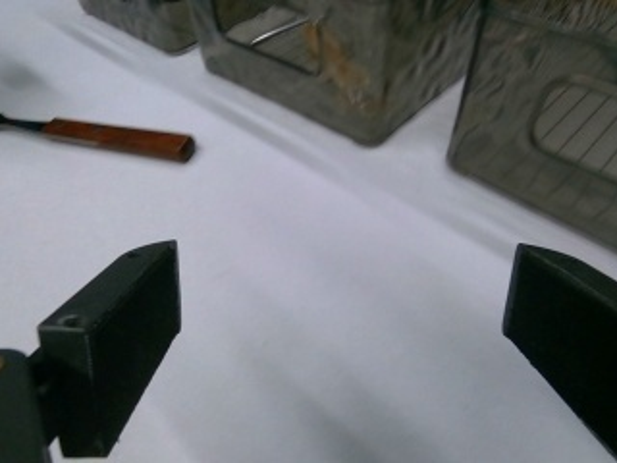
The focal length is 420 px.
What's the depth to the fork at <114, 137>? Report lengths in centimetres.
23.5 centimetres, roughly.
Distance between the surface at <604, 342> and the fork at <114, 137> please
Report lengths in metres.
Roughly 0.240 metres.
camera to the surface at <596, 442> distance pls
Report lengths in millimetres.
It's about 129 millimetres away.
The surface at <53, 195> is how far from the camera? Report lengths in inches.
About 8.7 inches.
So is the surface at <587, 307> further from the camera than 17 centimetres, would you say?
no
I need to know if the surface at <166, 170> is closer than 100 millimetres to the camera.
no
